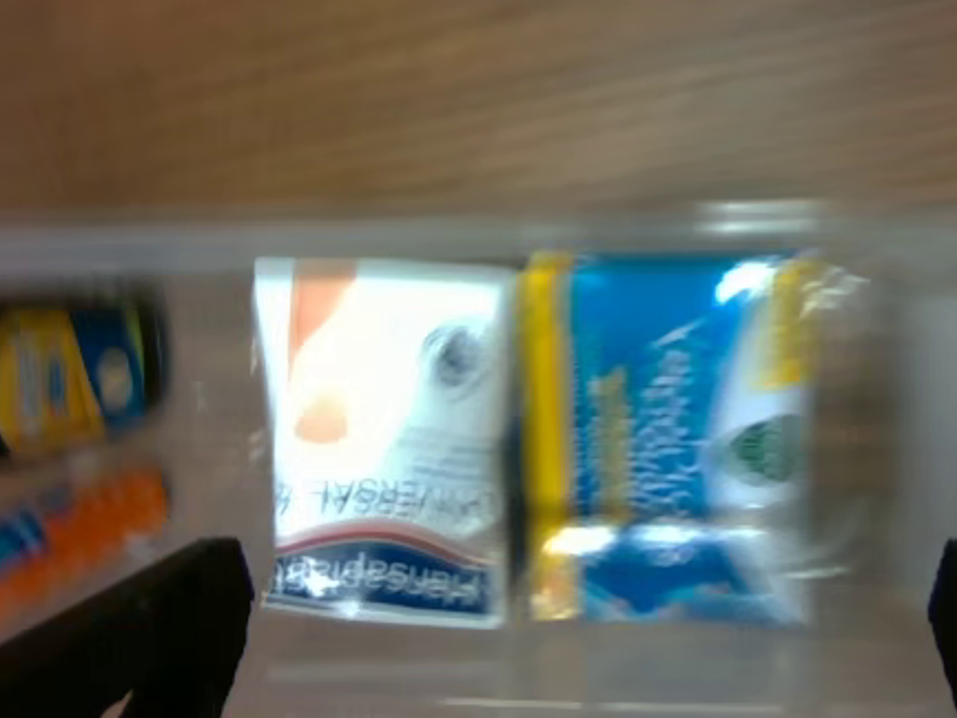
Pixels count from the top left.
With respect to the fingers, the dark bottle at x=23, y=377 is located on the left.
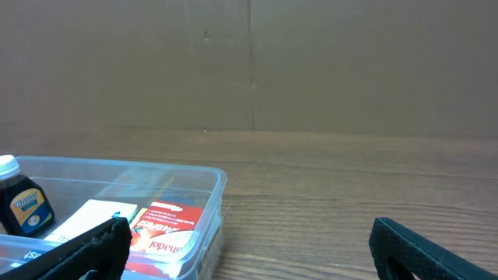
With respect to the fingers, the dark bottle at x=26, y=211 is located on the left.
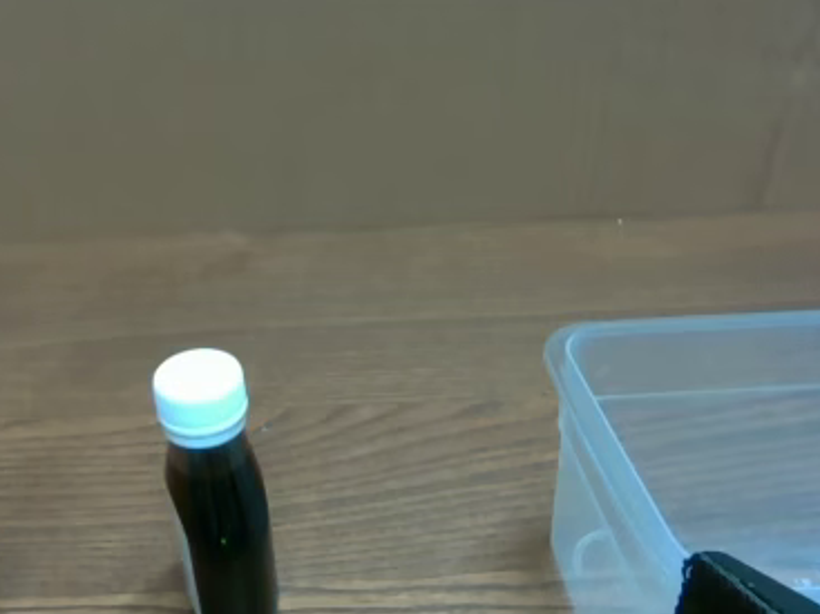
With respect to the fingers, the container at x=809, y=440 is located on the right.
